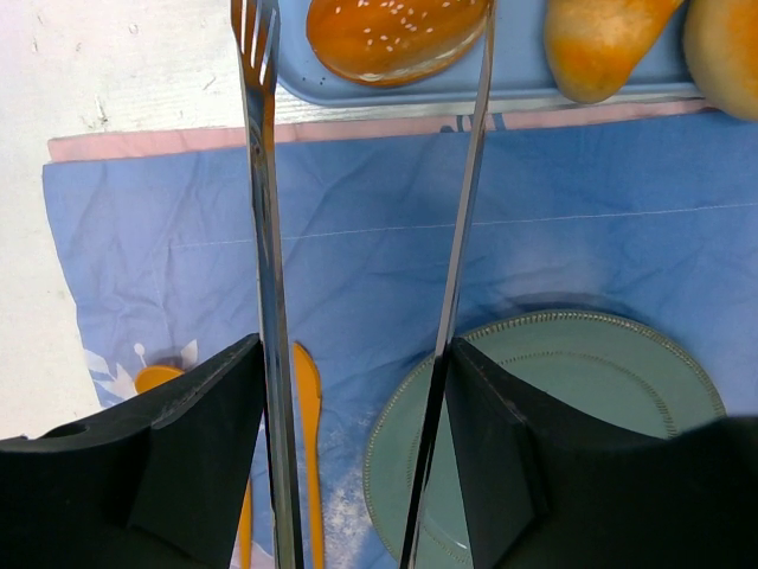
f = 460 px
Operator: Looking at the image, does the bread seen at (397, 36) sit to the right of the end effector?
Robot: yep
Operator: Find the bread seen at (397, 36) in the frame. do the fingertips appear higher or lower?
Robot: lower
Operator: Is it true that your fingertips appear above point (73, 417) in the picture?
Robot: yep
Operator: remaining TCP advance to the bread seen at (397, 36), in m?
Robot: roughly 0.12m
